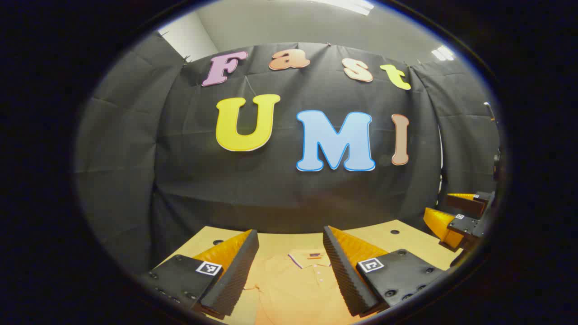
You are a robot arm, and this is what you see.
The surface at 302,123 sits 67.6 cm from the camera.
Of the surface at 200,96 and the surface at 394,235, the one sitting further away is the surface at 200,96.
The distance of the surface at 247,102 from the surface at 200,96 is about 34.5 cm.
The estimated depth of the surface at 349,214 from the camera is 66.9 cm.
A straight line from the surface at 394,235 to the surface at 362,233 would be 18.3 cm long.
Going straight from the surface at 349,214 to the surface at 220,150 covers 75.9 cm.
From the lens, the surface at 362,233 is about 59.3 cm away.
The surface at 220,150 sits 66.6 cm from the camera.
